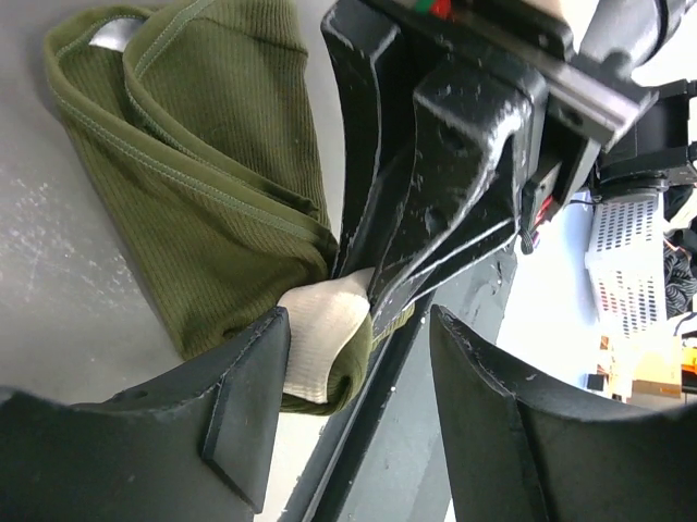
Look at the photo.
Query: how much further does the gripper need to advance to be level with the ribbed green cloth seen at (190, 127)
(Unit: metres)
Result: 0.052 metres
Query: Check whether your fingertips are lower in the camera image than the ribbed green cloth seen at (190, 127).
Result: yes
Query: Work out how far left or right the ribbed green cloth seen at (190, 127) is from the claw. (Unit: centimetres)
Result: 6.0 centimetres to the left
